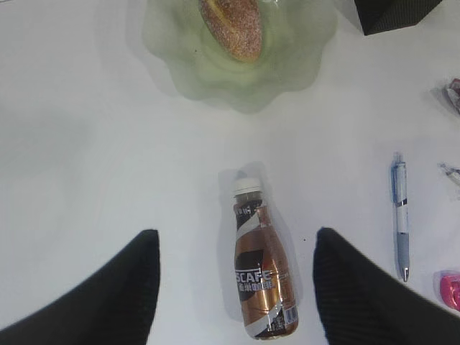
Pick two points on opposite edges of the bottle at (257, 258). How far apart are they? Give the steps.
Physical size ~ 5.5 cm
Edges: (234, 263), (284, 253)
Size in pixels = sqrt((284 - 234)**2 + (263 - 253)**2) = 51 px
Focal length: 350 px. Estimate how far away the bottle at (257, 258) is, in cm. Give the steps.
Depth = focal length * physical size / size in pixels = 350 * 5.5 / 51 = 37.7 cm
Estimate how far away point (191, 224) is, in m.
0.420
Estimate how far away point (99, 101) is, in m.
0.438
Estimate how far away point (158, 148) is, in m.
0.432
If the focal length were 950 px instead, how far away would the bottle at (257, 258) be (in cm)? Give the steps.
Depth = focal length * physical size / size in pixels = 950 * 5.5 / 51 = 102.5 cm
